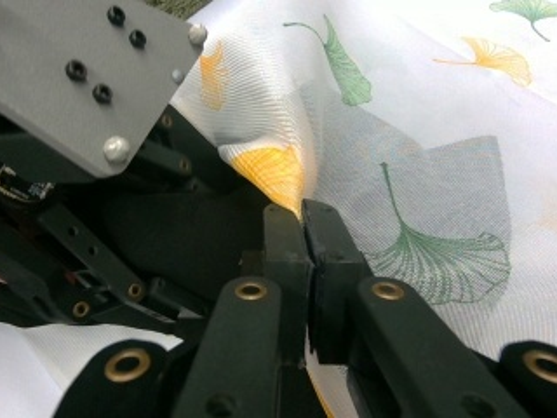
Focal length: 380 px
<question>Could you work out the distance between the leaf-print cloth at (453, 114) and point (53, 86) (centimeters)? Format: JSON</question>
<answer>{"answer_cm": 25.7}</answer>
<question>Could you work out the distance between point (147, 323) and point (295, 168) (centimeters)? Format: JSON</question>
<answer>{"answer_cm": 9.4}</answer>
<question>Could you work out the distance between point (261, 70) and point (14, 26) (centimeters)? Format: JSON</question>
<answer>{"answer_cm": 11.8}</answer>
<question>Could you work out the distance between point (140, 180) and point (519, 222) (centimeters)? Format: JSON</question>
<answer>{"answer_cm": 21.5}</answer>
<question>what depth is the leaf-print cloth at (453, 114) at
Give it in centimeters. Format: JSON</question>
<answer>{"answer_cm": 26.6}</answer>
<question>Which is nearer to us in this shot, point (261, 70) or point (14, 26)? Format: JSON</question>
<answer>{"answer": "point (14, 26)"}</answer>
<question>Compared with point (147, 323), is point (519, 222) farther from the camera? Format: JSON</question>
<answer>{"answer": true}</answer>
